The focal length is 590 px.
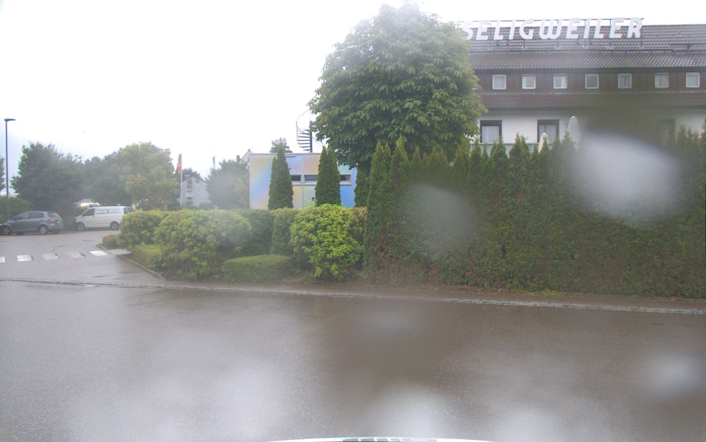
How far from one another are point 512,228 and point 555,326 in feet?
6.53

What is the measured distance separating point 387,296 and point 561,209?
3760 mm

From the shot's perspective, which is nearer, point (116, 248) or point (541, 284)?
point (541, 284)

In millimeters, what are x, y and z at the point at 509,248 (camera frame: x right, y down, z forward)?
(3051, 593, 12025)

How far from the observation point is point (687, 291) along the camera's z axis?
10856 mm

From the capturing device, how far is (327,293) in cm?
1208

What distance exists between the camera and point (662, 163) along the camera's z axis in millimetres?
11030

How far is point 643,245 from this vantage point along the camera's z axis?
36.3 ft

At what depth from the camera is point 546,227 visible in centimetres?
1171

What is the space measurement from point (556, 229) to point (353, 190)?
17612 mm

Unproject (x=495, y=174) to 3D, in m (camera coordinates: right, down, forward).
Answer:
(2.80, -0.83, 12.14)

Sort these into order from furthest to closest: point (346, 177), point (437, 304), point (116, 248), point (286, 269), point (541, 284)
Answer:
point (346, 177) > point (116, 248) > point (286, 269) > point (437, 304) > point (541, 284)

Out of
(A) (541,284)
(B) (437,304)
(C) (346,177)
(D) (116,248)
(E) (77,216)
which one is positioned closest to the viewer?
(A) (541,284)

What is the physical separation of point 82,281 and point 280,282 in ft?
16.7

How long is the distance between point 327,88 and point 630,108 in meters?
21.4

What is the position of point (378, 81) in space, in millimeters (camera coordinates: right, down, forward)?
(583, -3724, 17153)

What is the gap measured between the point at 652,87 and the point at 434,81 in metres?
22.0

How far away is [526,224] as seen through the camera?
11.9 m

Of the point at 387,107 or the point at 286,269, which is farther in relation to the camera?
the point at 387,107

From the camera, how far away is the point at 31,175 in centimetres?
4797

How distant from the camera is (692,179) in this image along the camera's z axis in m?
10.9

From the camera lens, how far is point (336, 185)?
2602 cm

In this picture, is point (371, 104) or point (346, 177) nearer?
point (371, 104)
